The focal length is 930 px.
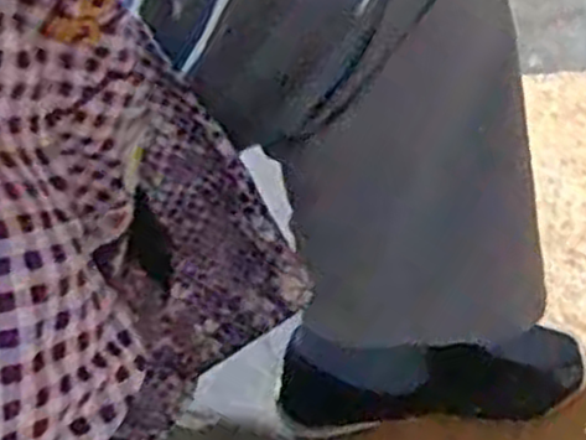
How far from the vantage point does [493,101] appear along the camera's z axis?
555mm

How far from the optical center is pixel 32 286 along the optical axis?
0.220m

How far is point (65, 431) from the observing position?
23.8 cm

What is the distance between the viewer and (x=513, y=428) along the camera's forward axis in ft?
2.495

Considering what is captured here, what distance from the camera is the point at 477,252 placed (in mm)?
650

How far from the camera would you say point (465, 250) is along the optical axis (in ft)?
2.145

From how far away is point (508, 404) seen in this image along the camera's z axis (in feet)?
2.534

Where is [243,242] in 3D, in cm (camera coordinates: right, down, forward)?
(-2.7, 1.4, 58.7)

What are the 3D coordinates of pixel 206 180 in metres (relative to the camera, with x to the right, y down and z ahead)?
(-0.046, -0.022, 0.554)

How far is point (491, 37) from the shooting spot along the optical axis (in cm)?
51.4

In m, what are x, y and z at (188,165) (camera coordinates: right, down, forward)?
(-0.055, -0.030, 0.549)

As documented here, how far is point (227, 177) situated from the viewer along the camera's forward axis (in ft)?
1.796
